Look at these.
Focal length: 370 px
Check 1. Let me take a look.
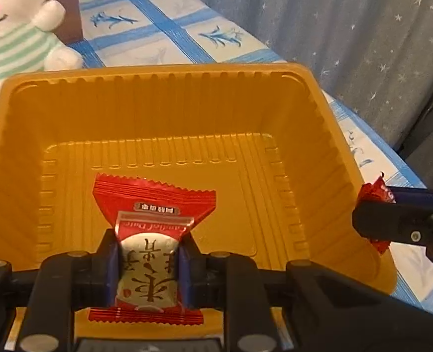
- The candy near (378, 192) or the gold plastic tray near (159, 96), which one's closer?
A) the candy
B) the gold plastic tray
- A)
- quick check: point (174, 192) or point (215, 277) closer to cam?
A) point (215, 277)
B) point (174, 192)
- A)
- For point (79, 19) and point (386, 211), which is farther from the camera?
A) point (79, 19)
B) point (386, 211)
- A)
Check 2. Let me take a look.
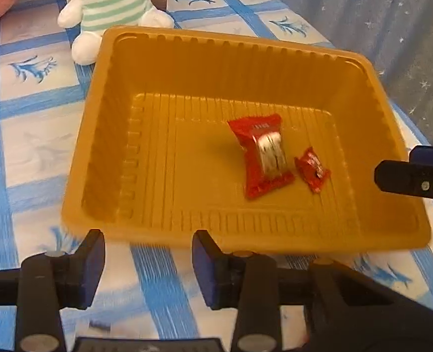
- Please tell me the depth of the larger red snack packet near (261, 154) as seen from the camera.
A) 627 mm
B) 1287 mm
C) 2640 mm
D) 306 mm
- D)
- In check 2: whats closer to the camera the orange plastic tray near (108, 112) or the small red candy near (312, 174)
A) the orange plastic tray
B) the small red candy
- A)
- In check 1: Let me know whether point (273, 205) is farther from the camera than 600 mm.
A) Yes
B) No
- B)
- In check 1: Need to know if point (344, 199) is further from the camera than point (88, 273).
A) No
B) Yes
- B)
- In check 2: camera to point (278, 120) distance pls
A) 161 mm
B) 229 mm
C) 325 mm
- C)
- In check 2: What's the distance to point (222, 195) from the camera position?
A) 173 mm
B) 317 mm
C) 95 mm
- B)
